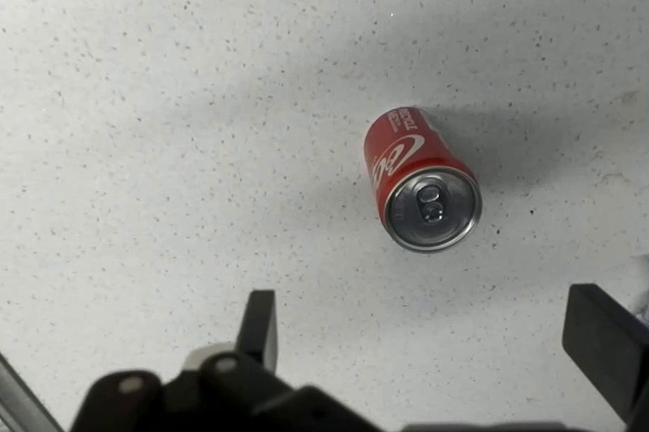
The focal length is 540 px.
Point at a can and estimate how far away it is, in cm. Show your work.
Location: (427, 191)
Edge pixels: (378, 211), (452, 153)
Span in the image = √((452 - 378)² + (211 - 153)²) = 94 px
Physical span ≈ 4.8 cm
Distance = focal length · physical span / span in the image = 540 · 4.8 / 94 = 27.6 cm
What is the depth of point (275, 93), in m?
0.357
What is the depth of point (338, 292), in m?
0.441
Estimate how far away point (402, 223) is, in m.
0.289
